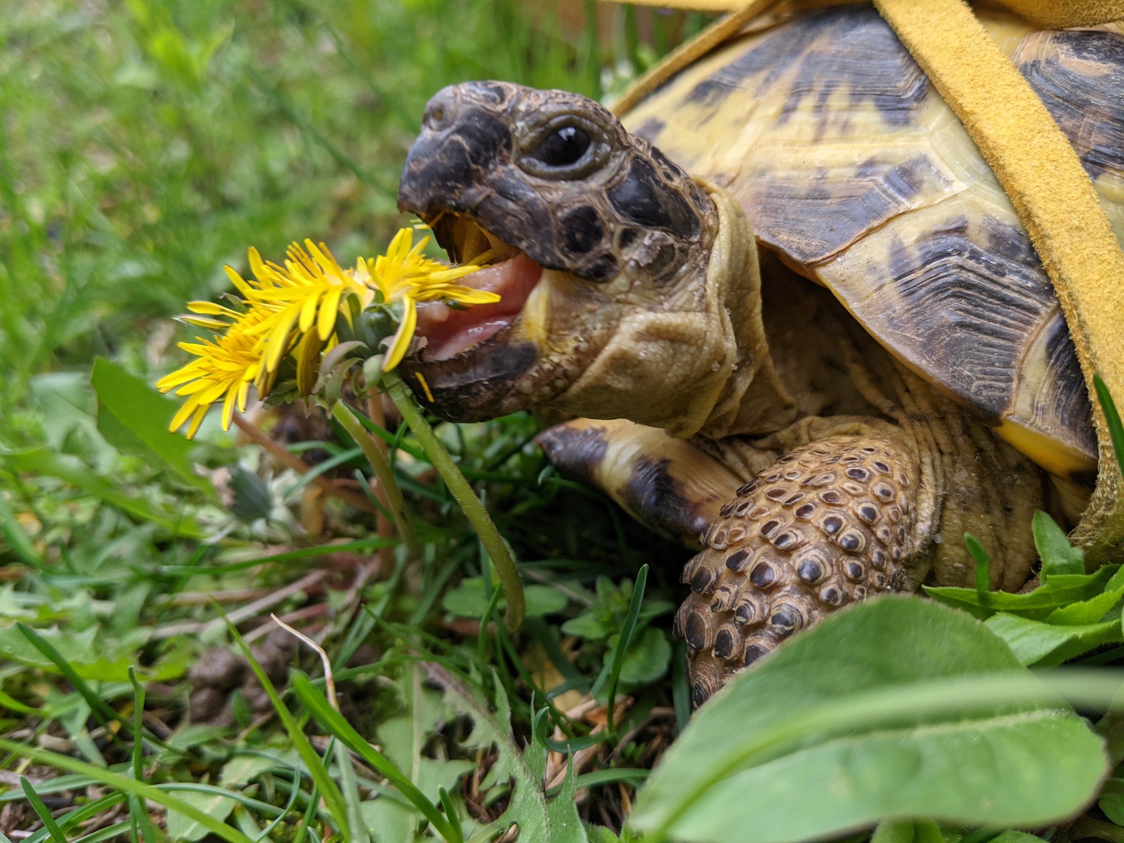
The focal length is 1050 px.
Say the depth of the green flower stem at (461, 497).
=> It's 10.4 cm away.
